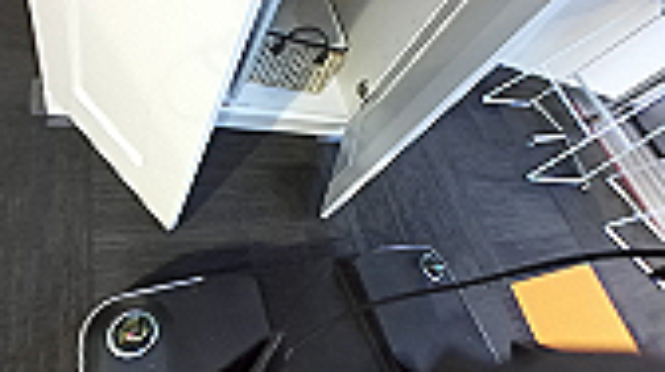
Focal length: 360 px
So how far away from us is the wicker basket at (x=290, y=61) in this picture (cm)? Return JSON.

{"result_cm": 99.4}

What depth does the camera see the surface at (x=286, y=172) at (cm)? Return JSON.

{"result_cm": 104.2}

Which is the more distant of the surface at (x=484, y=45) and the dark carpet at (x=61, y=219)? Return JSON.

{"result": "dark carpet at (x=61, y=219)"}

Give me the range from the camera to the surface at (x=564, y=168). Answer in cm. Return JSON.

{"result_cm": 192.4}

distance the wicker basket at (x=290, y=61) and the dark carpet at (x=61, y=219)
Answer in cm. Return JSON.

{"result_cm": 66.7}

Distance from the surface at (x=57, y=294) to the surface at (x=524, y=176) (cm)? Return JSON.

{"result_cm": 183.5}

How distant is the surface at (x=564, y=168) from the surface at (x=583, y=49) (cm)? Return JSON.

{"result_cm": 67.7}

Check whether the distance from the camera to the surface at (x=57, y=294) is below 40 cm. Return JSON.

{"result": false}

